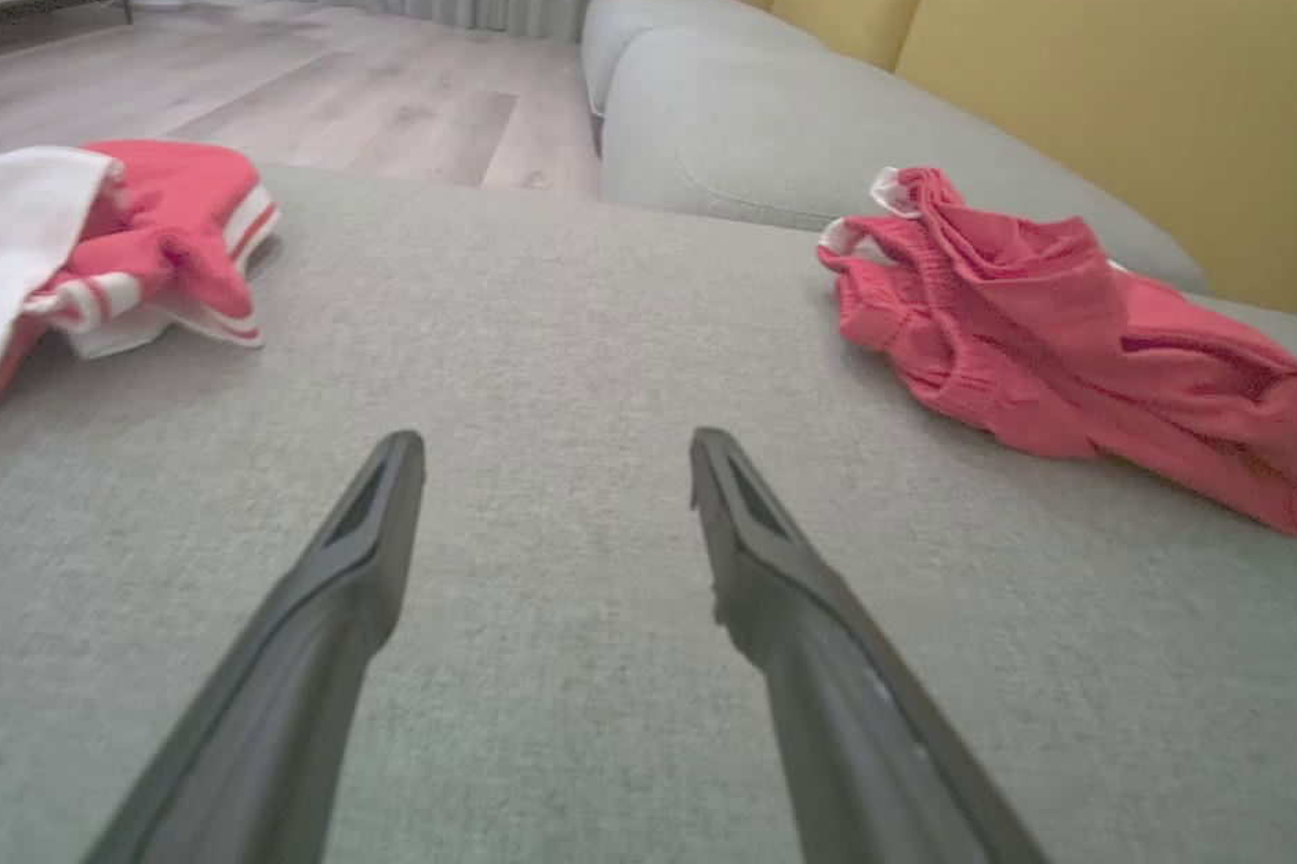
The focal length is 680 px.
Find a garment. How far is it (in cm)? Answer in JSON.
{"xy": [1079, 338], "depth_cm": 21.2}
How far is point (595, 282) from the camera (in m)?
0.309
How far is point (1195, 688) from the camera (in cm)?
17.2
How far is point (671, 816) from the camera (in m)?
0.138
